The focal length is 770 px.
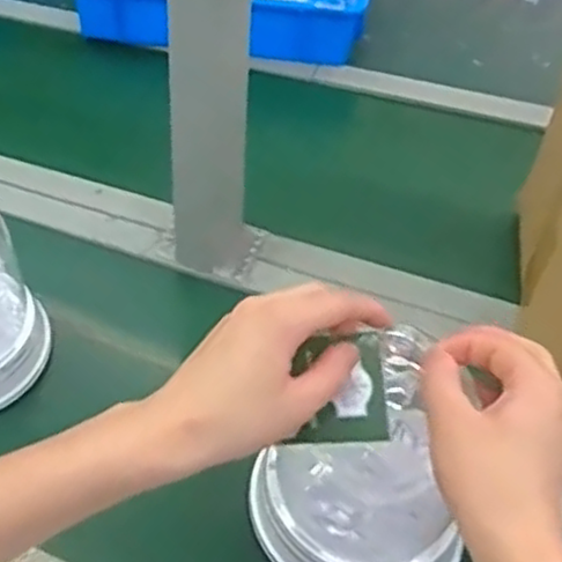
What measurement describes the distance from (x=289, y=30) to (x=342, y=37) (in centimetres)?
7.6

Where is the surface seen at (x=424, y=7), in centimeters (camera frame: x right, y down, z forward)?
(21.9, -42.0, 119.1)

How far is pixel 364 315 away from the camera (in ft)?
1.544

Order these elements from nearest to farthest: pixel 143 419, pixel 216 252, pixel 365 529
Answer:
1. pixel 143 419
2. pixel 365 529
3. pixel 216 252

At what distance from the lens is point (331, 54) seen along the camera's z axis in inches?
40.64

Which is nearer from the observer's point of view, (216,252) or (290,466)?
(290,466)

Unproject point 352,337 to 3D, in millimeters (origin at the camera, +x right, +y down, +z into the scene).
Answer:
(41, 33, 489)

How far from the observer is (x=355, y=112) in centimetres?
112.7

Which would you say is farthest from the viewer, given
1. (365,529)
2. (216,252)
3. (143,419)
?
(216,252)

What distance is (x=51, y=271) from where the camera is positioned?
2.521ft

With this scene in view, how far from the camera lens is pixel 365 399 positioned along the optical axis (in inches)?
18.71

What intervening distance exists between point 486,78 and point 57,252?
0.638 m

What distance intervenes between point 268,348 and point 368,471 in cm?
21.2

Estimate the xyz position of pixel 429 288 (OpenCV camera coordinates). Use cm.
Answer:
(14.0, 0.4, 78.4)

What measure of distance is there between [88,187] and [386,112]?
19.09 inches

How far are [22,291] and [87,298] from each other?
120mm

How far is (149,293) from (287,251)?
15.0 centimetres

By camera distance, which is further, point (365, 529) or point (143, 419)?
point (365, 529)

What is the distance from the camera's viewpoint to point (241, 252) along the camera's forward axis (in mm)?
781

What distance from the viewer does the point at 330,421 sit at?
1.561 feet

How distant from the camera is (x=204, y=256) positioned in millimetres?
759

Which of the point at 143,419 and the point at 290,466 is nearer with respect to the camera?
the point at 143,419

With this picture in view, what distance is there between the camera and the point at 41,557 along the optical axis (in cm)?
56.8
